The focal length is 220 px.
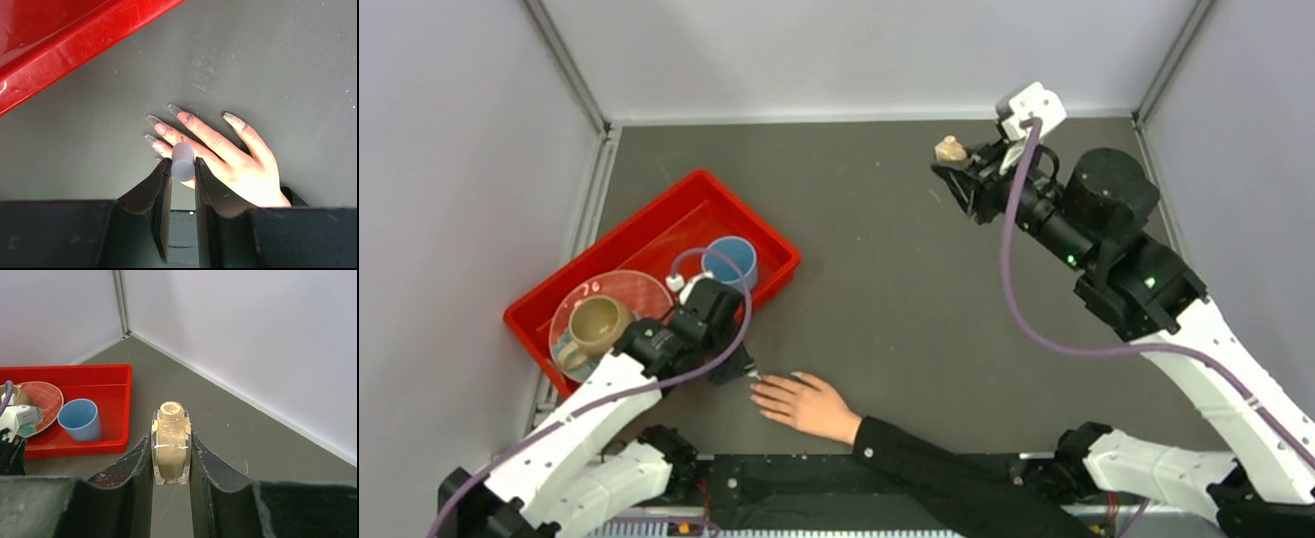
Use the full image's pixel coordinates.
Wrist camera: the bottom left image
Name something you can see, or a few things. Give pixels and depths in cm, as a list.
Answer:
- red tray (83,370): 68.7 cm
- blue cup (80,419): 55.1 cm

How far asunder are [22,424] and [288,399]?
2.199 ft

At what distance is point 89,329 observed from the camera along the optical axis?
0.85 m

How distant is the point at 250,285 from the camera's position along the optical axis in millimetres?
544

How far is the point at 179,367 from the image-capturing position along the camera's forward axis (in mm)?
822

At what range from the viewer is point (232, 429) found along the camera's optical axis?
654 mm

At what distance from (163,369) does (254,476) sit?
1.566 feet

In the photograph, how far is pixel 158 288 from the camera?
0.74m

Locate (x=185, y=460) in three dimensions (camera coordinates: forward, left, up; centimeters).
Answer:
(11.2, -0.4, -2.8)

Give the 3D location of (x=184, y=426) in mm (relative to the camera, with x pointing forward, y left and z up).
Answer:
(116, -3, -11)

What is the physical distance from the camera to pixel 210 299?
2.082 ft

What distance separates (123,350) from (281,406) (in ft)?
2.03

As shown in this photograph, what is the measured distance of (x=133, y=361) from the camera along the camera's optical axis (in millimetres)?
834

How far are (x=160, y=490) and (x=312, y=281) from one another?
0.58 metres

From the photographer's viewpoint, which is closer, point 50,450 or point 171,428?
point 171,428

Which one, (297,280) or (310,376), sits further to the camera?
(310,376)

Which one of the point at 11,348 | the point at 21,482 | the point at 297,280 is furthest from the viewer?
the point at 11,348

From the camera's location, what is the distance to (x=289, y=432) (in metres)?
0.66
